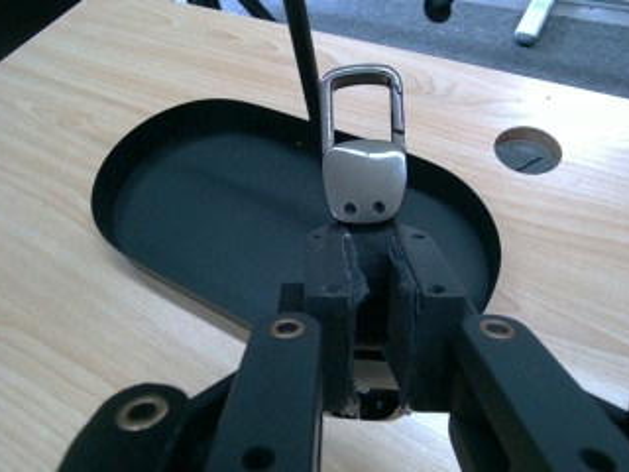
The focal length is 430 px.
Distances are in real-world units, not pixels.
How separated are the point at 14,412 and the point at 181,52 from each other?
353 mm

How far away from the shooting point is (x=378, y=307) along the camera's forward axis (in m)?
0.094

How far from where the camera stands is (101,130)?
0.398 metres

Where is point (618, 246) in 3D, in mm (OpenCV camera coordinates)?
(199, 7, 271)

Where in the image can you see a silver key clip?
(364, 172)

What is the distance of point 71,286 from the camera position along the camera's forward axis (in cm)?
31.2

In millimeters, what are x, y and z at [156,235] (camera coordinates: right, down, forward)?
(-118, -1, 325)

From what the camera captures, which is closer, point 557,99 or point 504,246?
point 504,246

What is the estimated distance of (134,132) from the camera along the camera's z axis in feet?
1.137

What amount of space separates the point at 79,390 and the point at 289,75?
308mm

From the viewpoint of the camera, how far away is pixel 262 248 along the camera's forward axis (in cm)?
30.6

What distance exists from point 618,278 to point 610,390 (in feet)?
0.237

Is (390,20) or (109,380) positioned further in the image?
(390,20)

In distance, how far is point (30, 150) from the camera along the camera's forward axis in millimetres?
397

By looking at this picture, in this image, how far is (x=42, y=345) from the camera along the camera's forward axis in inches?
11.44

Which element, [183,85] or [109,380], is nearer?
[109,380]

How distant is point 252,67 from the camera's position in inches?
16.49

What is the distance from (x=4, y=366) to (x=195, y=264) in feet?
0.450
